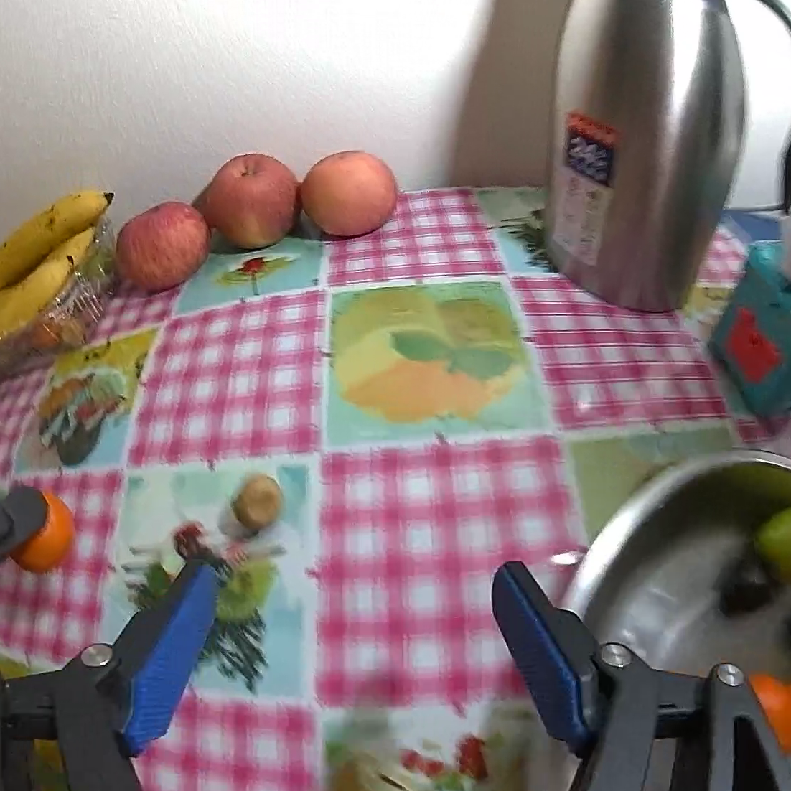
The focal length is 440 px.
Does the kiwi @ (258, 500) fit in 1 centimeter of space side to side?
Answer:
No.
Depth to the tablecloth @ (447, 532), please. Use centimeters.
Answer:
20.2 centimeters.
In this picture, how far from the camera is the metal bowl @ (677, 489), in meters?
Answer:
0.156 meters.
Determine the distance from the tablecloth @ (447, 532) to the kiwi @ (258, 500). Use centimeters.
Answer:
9.0 centimeters.
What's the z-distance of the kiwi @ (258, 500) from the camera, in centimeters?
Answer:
20.4 centimeters.
